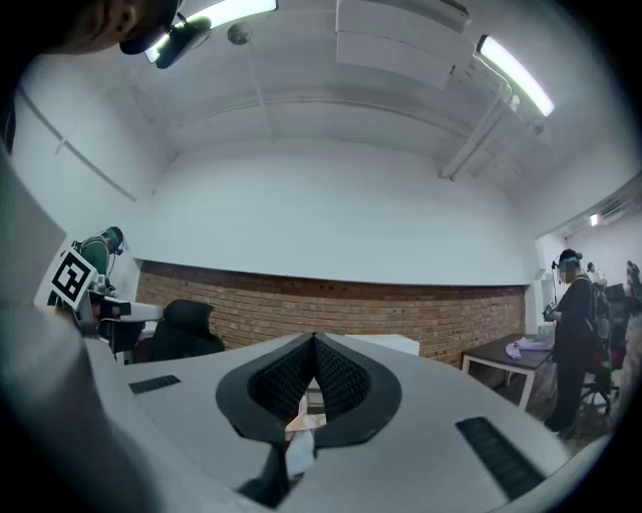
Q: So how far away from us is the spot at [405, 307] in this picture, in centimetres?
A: roughly 124.3 cm
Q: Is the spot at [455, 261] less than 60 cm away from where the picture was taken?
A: no
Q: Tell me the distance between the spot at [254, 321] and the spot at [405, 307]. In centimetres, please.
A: roughly 135.7 cm
